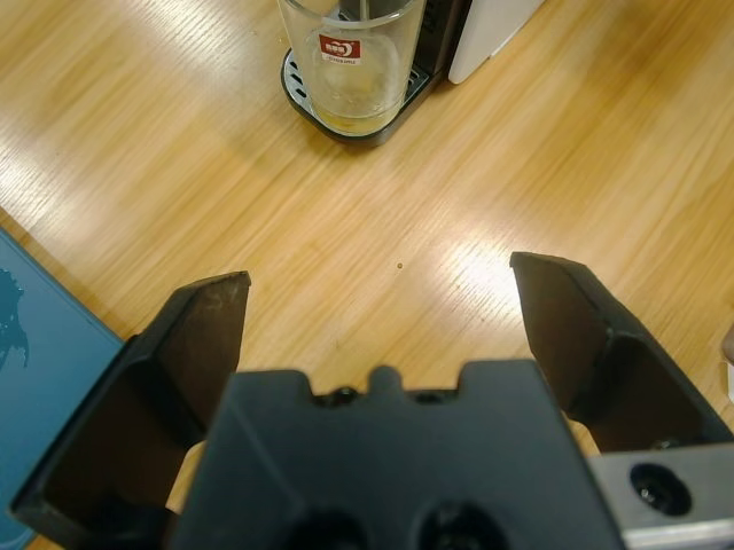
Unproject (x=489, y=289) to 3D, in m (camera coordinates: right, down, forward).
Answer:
(0.080, -0.005, 0.236)

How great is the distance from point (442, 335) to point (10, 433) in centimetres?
28.8

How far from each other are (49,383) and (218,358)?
20.6cm

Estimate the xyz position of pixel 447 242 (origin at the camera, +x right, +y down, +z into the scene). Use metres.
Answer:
(0.051, -0.038, 0.239)

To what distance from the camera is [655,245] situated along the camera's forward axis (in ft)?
0.803

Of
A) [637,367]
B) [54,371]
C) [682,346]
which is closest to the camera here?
[637,367]

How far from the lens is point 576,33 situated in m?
0.262

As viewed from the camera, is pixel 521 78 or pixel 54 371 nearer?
pixel 54 371

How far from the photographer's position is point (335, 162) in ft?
0.791

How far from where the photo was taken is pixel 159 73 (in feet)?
0.792

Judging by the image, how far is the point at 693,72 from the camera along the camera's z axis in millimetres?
264

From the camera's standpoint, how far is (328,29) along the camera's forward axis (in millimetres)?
144

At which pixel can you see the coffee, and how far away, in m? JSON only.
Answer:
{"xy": [350, 114], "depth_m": 0.199}

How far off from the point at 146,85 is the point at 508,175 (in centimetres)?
26.8

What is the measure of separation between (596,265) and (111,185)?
13.48 inches

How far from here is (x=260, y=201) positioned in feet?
0.772

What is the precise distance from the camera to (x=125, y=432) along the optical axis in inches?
2.68
